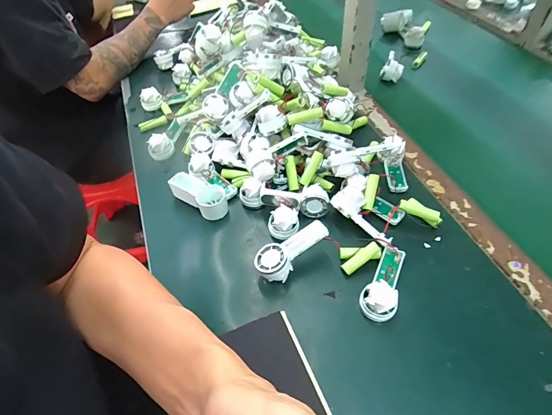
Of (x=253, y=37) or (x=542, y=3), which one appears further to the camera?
(x=542, y=3)

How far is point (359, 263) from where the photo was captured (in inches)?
16.65

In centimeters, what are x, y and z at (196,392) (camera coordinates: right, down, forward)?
(-4.8, 11.1, 20.5)

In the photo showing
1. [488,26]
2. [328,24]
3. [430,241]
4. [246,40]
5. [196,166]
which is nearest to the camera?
[430,241]

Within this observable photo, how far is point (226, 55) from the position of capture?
0.624 m

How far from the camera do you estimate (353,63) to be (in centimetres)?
65.6

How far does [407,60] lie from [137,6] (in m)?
0.890

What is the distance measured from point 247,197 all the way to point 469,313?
1.018 feet

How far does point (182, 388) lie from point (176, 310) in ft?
0.215

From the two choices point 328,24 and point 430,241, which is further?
point 328,24

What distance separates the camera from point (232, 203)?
20.24 inches

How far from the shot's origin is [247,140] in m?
0.523

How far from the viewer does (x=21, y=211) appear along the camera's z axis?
0.840 feet

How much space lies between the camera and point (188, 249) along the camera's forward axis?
19.62 inches

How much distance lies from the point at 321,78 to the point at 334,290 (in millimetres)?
360

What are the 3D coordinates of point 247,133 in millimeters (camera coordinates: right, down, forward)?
(-44, -115, 537)

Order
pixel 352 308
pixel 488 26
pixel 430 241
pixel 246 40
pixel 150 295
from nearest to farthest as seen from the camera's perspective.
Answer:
pixel 150 295, pixel 352 308, pixel 430 241, pixel 246 40, pixel 488 26

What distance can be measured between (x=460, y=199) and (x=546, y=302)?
0.162 m

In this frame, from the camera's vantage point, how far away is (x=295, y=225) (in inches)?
18.24

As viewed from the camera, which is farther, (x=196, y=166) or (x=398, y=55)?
(x=398, y=55)

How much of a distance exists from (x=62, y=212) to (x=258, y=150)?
0.264 m

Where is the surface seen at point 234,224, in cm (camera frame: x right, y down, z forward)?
(-5.9, 2.5, 49.0)

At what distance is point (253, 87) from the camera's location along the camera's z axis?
1.711ft
